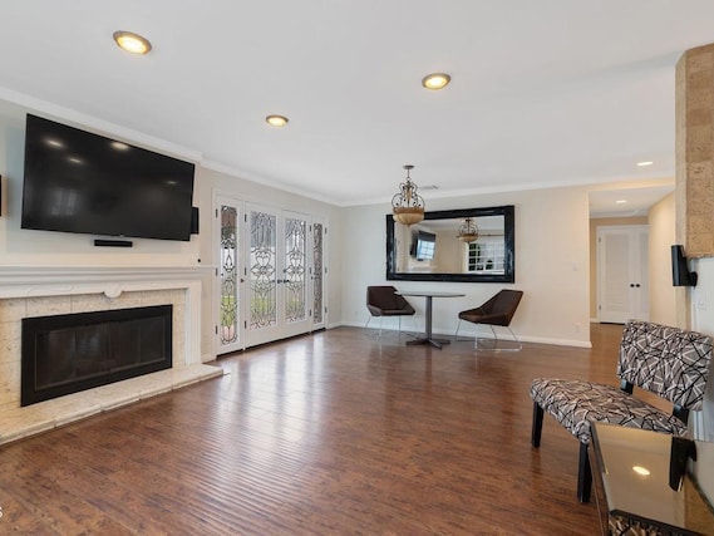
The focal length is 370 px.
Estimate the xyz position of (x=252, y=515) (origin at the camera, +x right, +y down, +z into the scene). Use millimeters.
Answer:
(-502, 1189, 1758)

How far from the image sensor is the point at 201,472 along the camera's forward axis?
2.11 metres

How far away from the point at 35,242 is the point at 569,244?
6427 mm

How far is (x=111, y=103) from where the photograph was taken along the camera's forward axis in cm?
299

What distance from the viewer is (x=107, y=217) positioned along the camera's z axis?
3296mm

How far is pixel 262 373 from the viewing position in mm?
4101

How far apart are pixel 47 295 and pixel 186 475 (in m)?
2.06

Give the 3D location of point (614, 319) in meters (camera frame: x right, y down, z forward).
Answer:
(5.49, 1.10, 7.93)

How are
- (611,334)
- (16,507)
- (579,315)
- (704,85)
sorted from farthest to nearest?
1. (611,334)
2. (579,315)
3. (704,85)
4. (16,507)

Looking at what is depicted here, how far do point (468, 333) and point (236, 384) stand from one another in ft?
13.5

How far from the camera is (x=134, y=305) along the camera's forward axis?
3.69m

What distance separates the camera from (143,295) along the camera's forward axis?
3.77 m

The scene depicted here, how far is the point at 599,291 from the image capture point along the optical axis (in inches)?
317

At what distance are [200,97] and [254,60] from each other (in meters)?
0.77

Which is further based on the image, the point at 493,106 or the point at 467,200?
the point at 467,200

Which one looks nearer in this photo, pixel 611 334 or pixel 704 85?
pixel 704 85

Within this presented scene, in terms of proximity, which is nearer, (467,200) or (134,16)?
(134,16)

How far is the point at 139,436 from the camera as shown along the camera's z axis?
2.55 meters

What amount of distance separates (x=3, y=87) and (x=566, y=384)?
447 centimetres

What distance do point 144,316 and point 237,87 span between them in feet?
8.22

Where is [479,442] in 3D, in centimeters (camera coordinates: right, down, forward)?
(84, 119, 252)

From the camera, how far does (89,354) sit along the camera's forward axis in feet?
10.9

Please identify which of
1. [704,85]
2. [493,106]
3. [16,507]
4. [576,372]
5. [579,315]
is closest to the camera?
[16,507]
